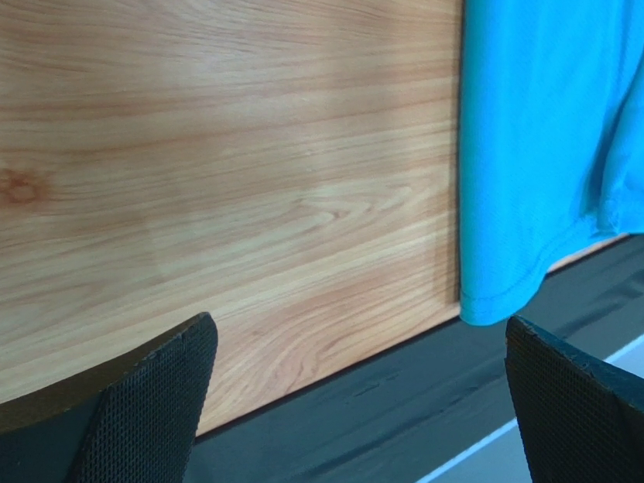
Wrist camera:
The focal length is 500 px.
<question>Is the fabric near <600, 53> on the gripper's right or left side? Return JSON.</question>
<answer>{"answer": "right"}</answer>
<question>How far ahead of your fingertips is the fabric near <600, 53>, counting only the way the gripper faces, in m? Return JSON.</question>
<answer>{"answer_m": 0.140}</answer>
